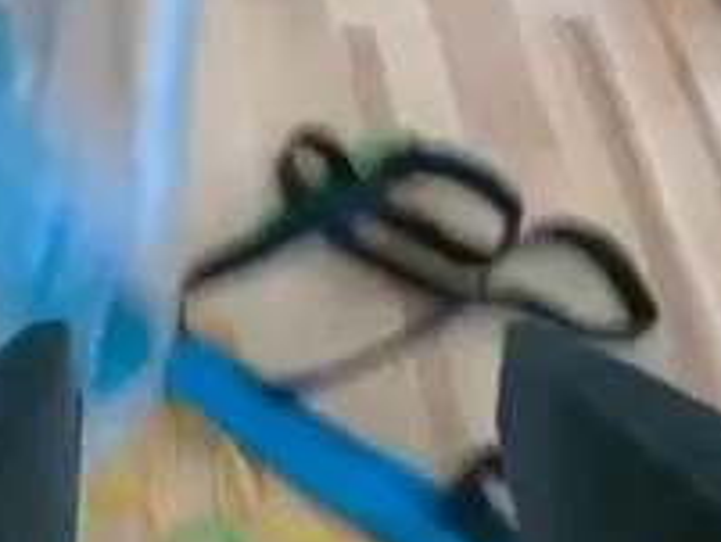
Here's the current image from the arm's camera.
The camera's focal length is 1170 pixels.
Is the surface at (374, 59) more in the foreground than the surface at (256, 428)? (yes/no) no
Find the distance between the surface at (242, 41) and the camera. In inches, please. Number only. 17.6
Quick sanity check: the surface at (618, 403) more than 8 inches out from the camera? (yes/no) no
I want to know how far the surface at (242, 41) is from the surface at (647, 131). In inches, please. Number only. 7.2
